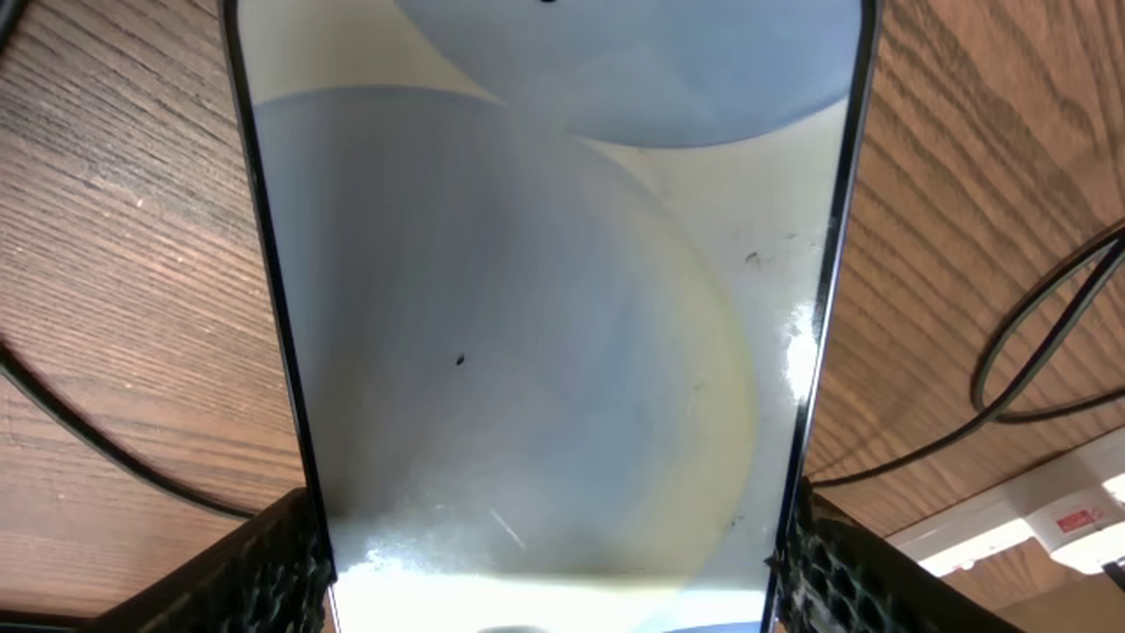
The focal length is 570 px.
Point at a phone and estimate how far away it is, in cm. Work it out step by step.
Pixel: (552, 169)
Opposite edges: (276, 316), (827, 316)
Apparent size = 827 − 276 = 551 px
Actual size ≈ 7.5 cm
Distance = focal length × actual size / apparent size = 570 × 7.5 / 551 = 7.8 cm
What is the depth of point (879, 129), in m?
0.174
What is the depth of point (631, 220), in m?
0.075
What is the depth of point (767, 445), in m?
0.085
